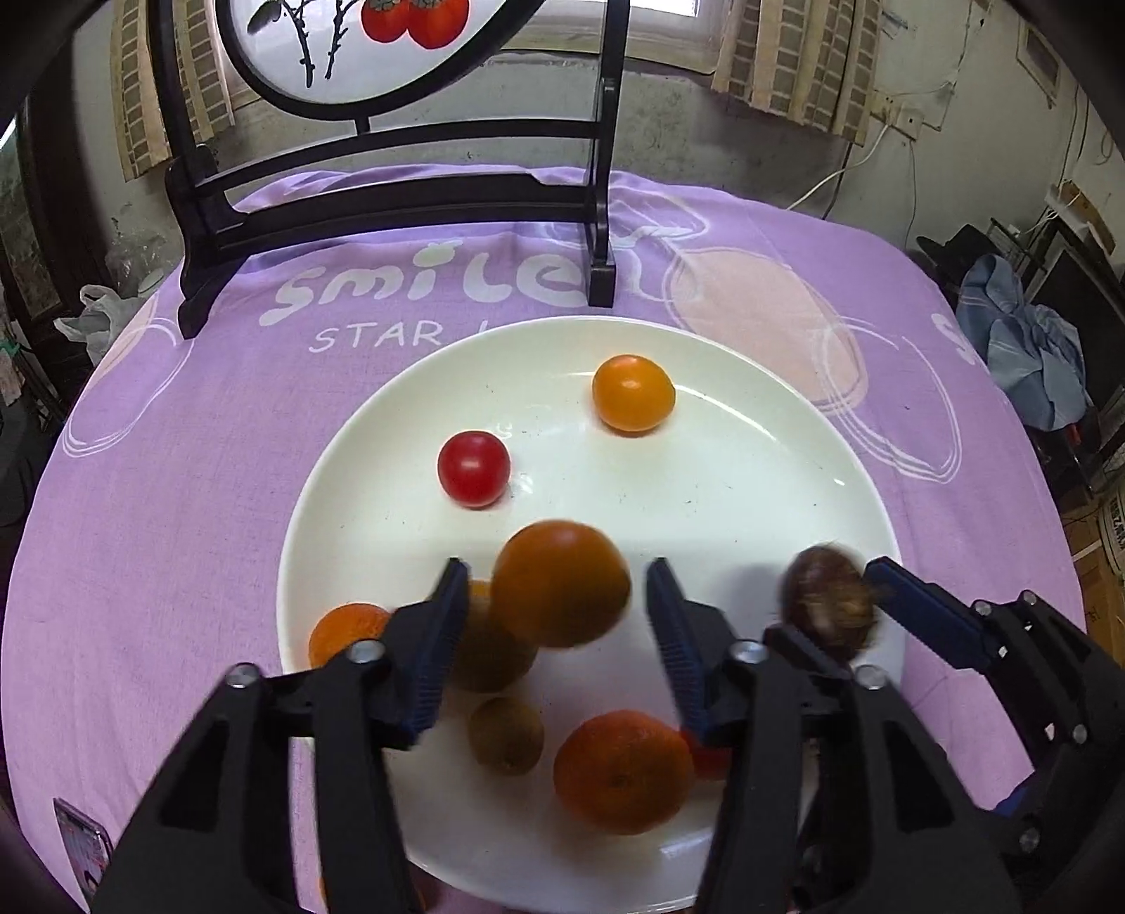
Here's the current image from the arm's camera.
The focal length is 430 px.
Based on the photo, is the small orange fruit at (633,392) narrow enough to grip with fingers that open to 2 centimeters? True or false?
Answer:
False.
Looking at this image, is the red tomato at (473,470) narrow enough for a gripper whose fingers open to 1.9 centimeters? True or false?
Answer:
False.
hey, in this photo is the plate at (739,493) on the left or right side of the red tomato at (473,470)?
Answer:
Right.
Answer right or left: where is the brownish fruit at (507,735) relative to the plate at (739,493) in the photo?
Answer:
Left.
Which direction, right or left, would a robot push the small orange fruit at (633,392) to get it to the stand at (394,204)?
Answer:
Left.
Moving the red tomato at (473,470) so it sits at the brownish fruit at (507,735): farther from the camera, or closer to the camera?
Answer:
Closer.
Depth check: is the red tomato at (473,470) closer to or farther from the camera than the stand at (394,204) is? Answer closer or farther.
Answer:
Closer.
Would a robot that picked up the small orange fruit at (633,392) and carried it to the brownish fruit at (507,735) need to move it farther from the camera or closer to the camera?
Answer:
Closer.
